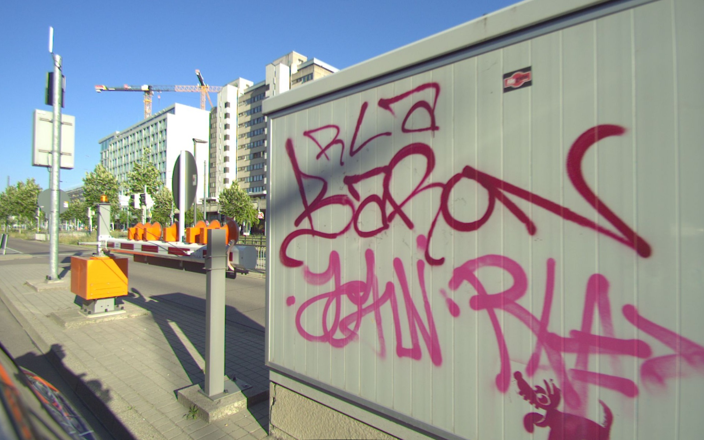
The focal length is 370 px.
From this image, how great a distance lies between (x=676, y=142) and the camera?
1.06 meters

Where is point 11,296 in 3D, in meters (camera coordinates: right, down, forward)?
(-6.43, 1.46, 7.02)

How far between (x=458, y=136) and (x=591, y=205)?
1.56ft

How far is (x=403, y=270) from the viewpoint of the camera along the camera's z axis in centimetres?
912

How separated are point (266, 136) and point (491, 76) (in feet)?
4.38

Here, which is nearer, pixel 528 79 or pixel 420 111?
pixel 528 79

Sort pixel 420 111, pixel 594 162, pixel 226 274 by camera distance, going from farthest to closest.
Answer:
1. pixel 226 274
2. pixel 420 111
3. pixel 594 162

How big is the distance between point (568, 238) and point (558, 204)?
0.12 meters

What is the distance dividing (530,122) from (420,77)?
1.44 feet

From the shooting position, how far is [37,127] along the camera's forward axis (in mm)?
8220

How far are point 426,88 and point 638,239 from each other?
863 millimetres

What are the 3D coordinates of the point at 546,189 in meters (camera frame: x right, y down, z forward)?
(0.67, -0.09, 1.22)

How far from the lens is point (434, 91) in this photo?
4.67 feet

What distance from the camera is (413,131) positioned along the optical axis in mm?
1579

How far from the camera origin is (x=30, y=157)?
27.3 feet

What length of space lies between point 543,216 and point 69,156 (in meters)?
10.4

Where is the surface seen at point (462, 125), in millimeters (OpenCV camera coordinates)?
(420, -331, 1329)

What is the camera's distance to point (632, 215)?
1.14m

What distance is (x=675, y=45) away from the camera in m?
1.06

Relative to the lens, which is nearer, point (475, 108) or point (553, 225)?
point (553, 225)

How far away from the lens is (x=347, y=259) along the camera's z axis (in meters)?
8.80

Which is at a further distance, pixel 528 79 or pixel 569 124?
pixel 528 79

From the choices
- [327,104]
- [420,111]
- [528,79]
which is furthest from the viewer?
[327,104]
